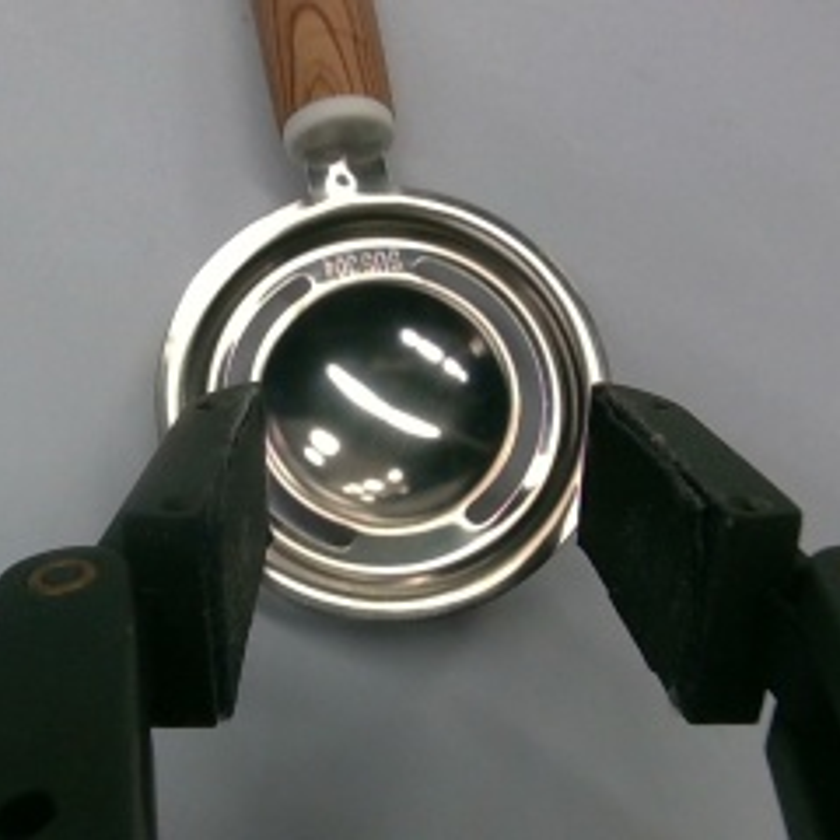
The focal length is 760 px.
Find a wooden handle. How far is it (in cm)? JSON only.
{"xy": [327, 68], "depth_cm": 13.0}
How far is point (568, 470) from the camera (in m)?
0.111
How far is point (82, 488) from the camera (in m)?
0.128
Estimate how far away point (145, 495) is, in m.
0.074
